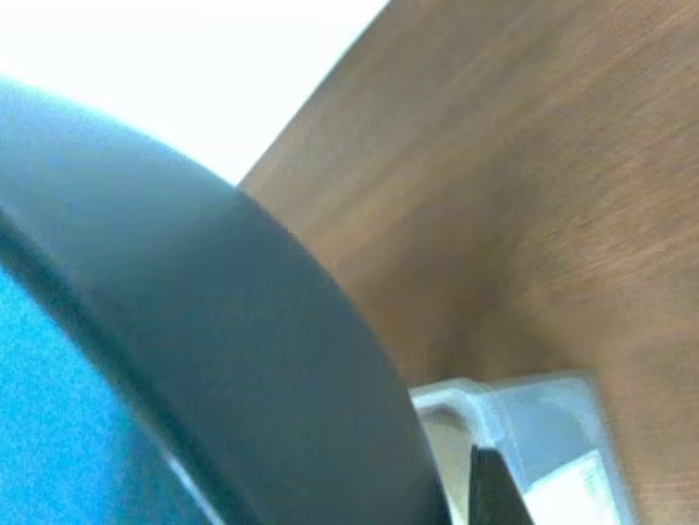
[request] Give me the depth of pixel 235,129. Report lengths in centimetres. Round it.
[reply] 61 cm.
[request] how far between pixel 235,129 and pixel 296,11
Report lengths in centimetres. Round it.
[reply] 17 cm.
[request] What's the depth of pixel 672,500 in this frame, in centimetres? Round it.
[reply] 27 cm.
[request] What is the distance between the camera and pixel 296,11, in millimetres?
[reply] 464 mm.
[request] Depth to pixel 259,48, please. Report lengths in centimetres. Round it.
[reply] 50 cm.
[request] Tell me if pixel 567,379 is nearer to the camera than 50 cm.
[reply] Yes.
